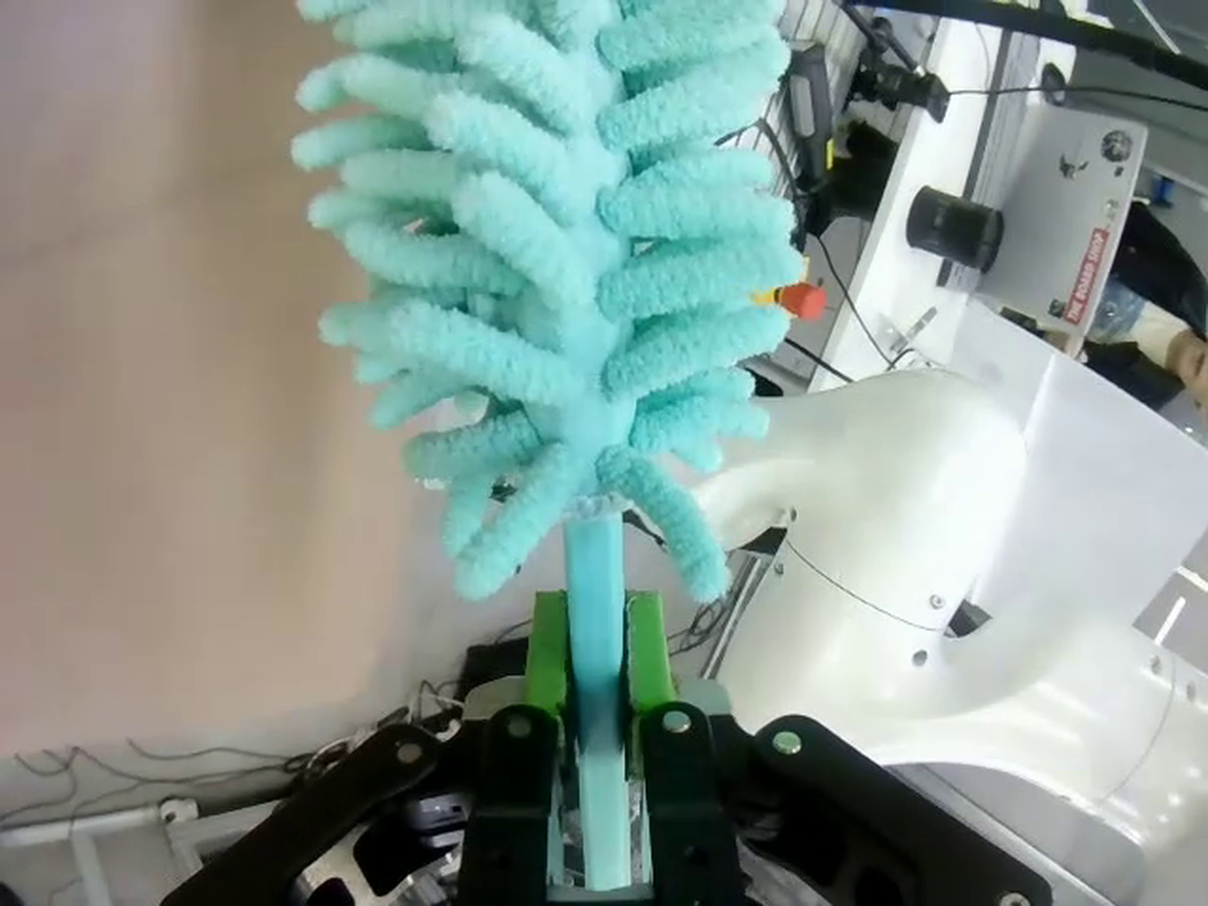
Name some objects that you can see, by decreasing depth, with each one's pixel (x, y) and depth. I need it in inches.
- silver laptop: [1069, 197], 31.0 in
- black cup: [961, 231], 27.2 in

